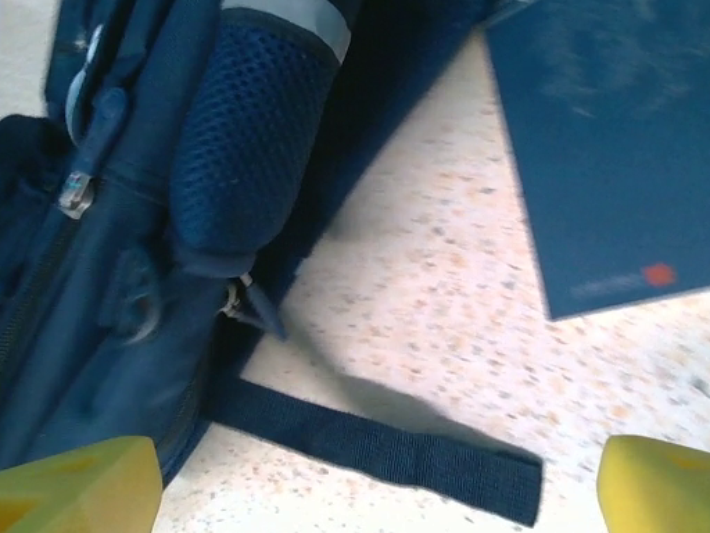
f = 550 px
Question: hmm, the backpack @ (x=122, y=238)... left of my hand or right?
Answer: left

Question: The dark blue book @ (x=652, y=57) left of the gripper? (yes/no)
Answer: no

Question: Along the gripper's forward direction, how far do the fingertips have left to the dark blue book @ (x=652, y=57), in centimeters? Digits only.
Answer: 11.8

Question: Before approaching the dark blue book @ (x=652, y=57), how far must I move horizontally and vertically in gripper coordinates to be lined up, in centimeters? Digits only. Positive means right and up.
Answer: 9.0, 5.4

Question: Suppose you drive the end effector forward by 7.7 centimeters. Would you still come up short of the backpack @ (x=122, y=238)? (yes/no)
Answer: yes

